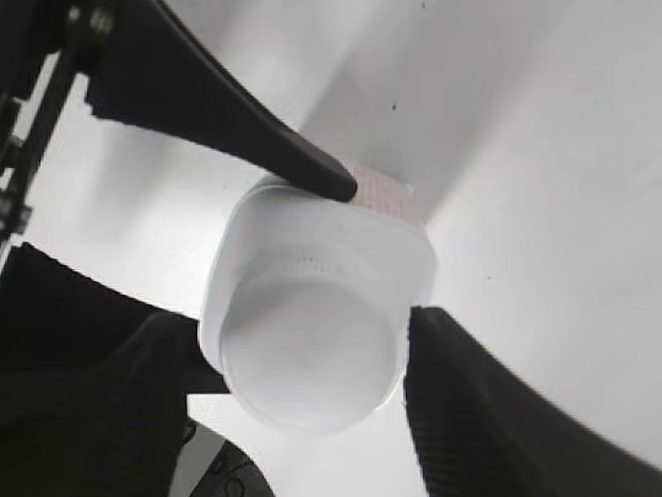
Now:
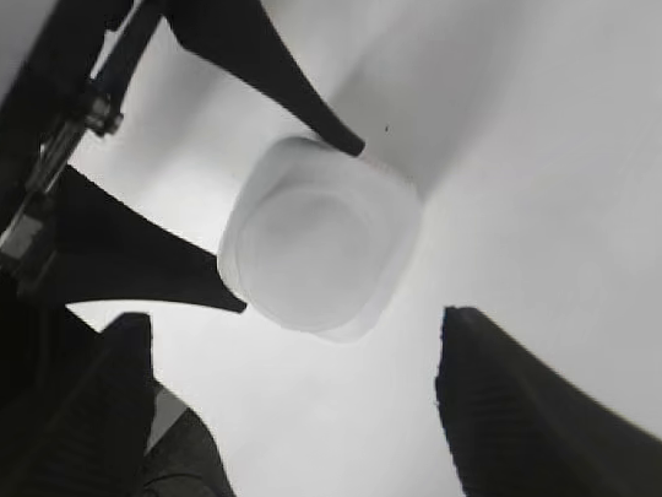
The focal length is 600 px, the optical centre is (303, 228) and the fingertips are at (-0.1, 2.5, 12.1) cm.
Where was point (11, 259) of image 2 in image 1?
out of view
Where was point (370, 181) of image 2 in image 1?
[368, 233]
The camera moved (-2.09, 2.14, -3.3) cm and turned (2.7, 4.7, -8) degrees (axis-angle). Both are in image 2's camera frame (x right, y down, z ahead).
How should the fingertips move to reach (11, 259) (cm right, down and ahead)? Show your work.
In image 1: out of view, so can't triangulate
Depth by eye ~ 17.8 cm
Right of the camera = (x - centre x) * depth / focal length = (11 - 303) * 17.8 / 600 = -8.7 cm
Down from the camera = (y - centre y) * depth / focal length = (259 - 228) * 17.8 / 600 = 0.9 cm
From the fingertips = (right, down, depth) - fingertips = (-8.7, 0.9, 17.8) - (-0.1, 2.5, 12.1) = (-8.6, -1.6, 5.7) cm
Is that point where the fingertips would close? no
